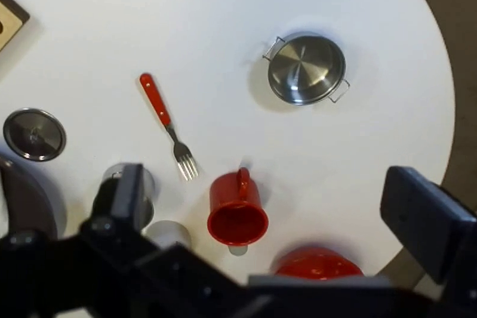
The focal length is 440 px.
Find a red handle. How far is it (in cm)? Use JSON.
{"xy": [147, 84], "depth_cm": 62.9}
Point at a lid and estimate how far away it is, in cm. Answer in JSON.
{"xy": [33, 132], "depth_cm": 69.3}
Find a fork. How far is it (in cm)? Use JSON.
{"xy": [185, 160], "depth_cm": 69.7}
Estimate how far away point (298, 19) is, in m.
0.580
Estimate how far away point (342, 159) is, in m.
0.684
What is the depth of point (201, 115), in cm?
66.1
